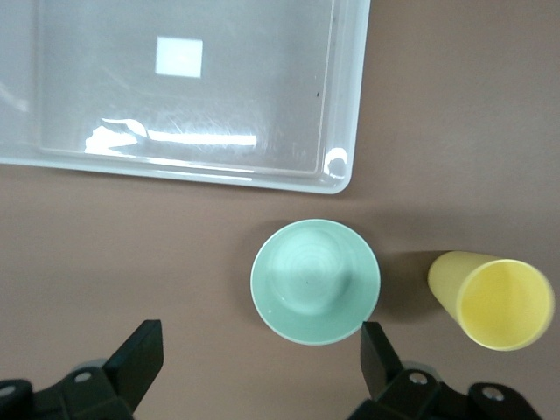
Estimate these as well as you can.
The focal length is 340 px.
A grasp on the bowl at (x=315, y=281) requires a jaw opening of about 0.12 metres.
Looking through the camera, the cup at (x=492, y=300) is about 0.32 metres away.
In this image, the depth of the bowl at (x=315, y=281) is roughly 0.36 metres.
